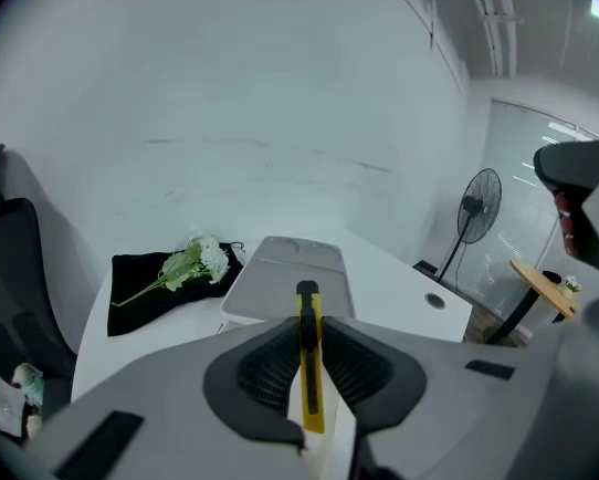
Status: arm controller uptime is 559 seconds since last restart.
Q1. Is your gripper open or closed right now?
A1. My gripper is closed around an object.

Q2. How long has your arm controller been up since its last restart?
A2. My arm controller has been up for 559 seconds.

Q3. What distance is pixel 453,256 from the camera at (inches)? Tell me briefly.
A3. The picture puts pixel 453,256 at a depth of 58 inches.

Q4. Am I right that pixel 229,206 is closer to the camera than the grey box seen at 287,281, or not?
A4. No.

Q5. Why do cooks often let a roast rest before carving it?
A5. Resting helps the meat keep its juices when it is cut.

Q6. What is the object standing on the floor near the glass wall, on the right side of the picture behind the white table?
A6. A black standing fan

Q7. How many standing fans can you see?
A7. There is one standing fan.

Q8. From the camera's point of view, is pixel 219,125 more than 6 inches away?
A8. Yes.

